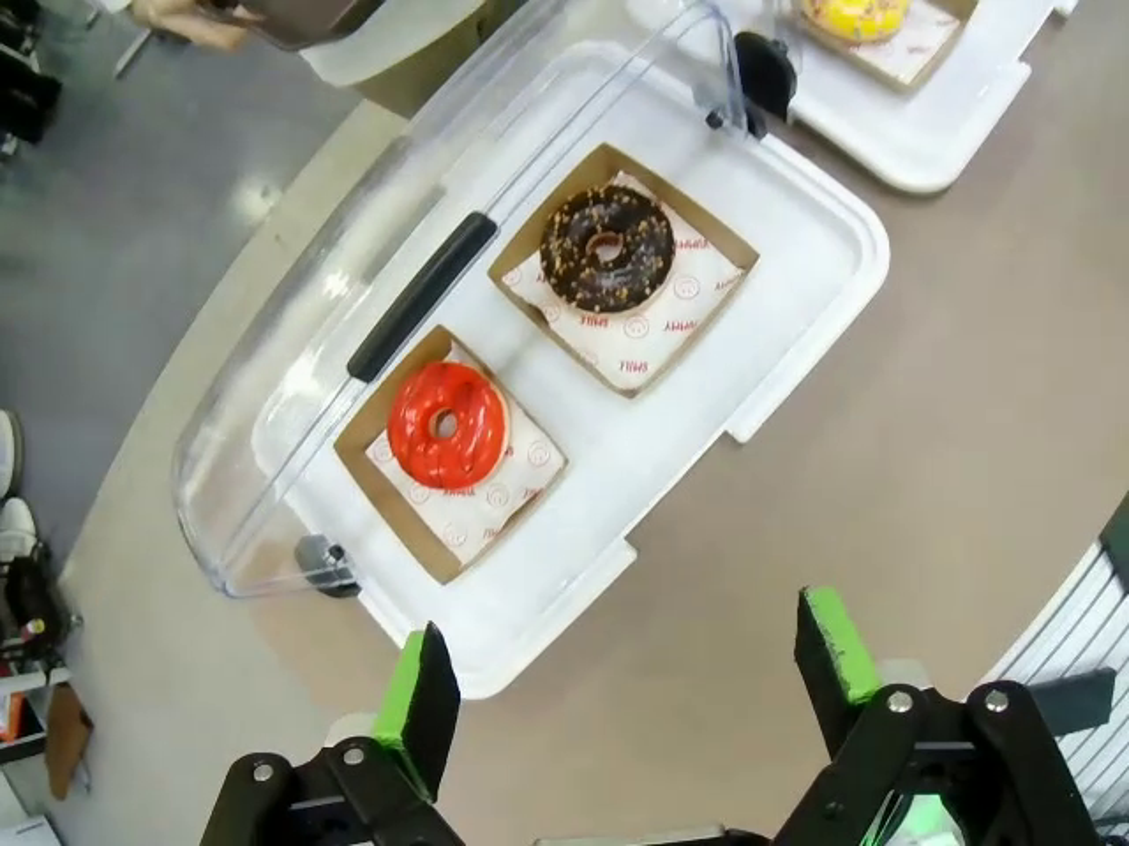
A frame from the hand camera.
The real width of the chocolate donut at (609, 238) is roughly 9.1 cm.
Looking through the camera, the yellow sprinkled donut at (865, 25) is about 37.7 cm away.
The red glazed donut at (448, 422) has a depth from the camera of 45.0 cm.
